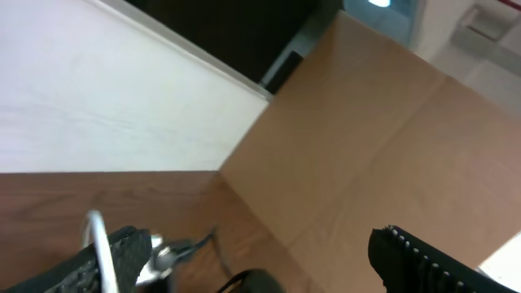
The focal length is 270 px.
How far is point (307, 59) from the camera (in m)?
0.963
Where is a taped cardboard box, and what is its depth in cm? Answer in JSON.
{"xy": [378, 147], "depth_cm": 84.6}
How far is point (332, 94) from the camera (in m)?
0.917
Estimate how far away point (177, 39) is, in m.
0.576
